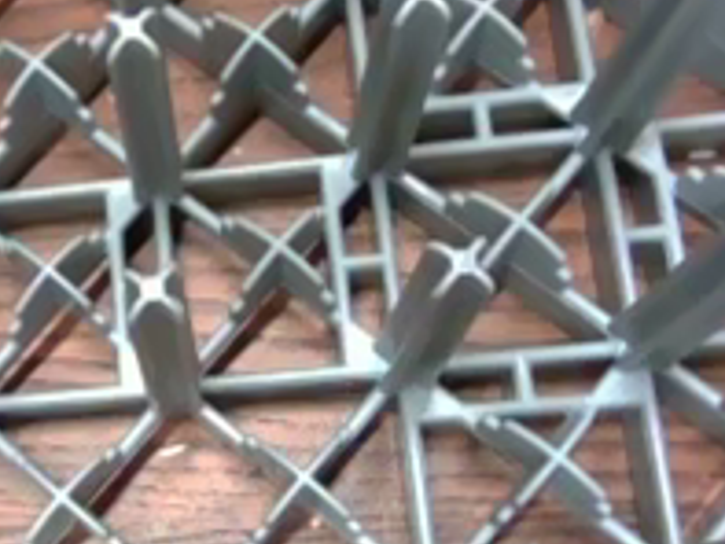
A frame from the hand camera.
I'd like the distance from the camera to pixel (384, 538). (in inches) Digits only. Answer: 11.0
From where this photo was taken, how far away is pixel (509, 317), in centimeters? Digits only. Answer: 30.1
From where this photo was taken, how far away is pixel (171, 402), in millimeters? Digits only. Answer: 273
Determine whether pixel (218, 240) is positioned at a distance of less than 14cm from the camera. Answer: No
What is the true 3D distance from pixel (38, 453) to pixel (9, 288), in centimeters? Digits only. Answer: 4.3
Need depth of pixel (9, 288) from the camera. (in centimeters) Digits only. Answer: 28.9
